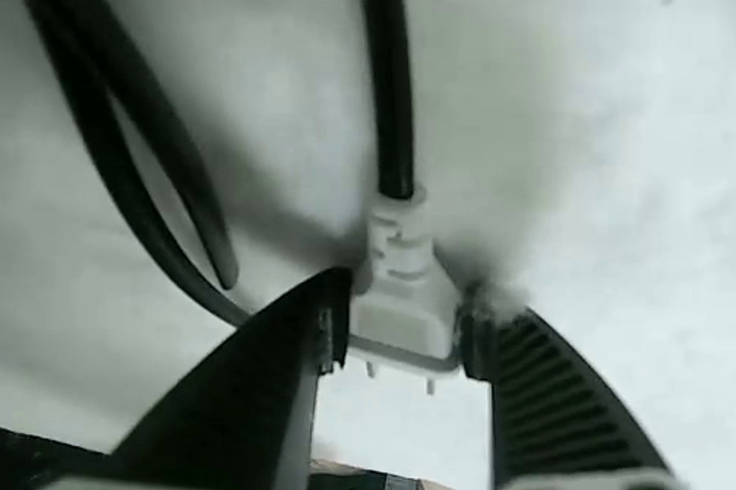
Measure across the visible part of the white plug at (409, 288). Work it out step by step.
Physical size ≈ 1.8 cm
Edge pixels: (354, 288), (455, 288)
Size in the image = 455 - 354 = 101 px
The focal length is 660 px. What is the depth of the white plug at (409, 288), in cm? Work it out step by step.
Depth = focal length · physical size / size in the image = 660 · 1.8 / 101 = 11.8 cm
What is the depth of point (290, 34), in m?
0.079
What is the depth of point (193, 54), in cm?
8.4
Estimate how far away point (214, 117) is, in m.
0.092
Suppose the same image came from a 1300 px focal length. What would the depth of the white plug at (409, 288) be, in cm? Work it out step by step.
Depth = focal length · physical size / size in the image = 1300 · 1.8 / 101 = 23.2 cm
